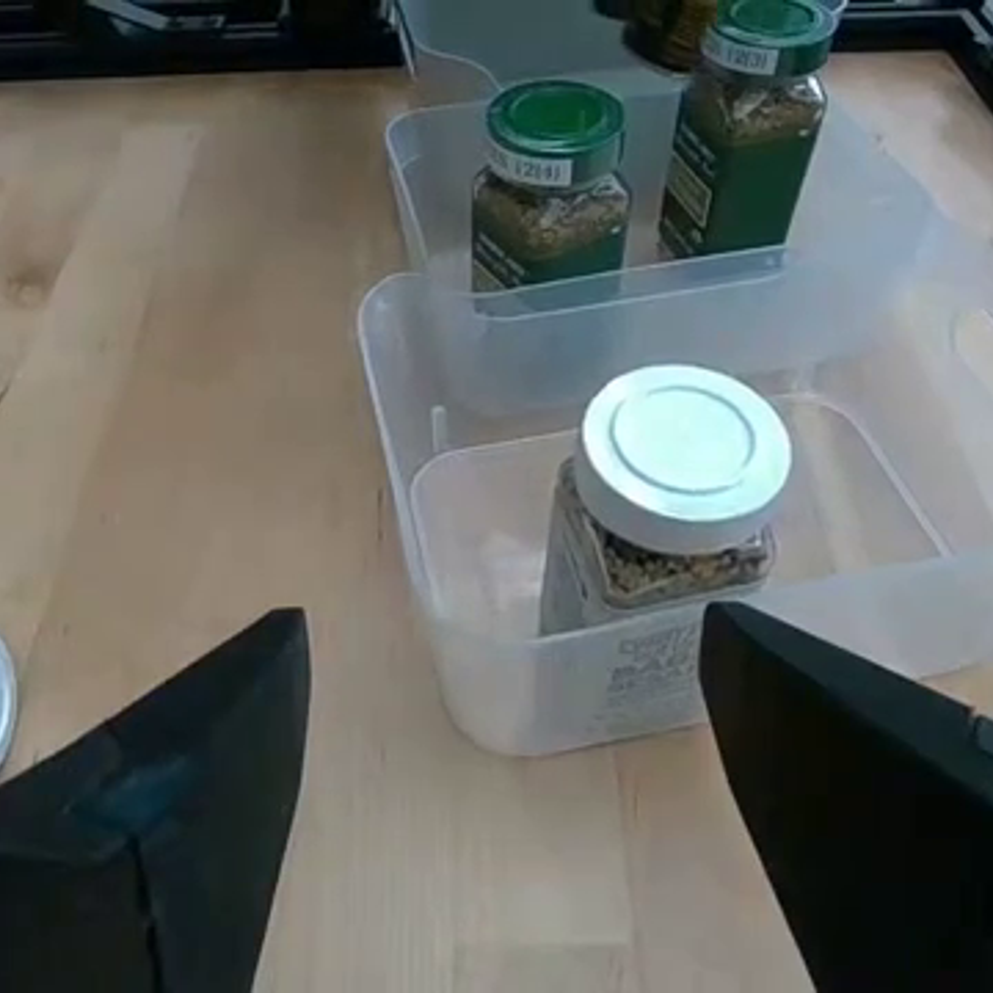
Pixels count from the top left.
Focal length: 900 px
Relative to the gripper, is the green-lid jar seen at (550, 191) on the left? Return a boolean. false
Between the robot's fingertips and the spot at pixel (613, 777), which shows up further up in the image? the robot's fingertips
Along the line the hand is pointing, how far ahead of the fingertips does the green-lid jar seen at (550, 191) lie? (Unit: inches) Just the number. 8.4
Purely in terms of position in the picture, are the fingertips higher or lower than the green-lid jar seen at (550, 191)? lower
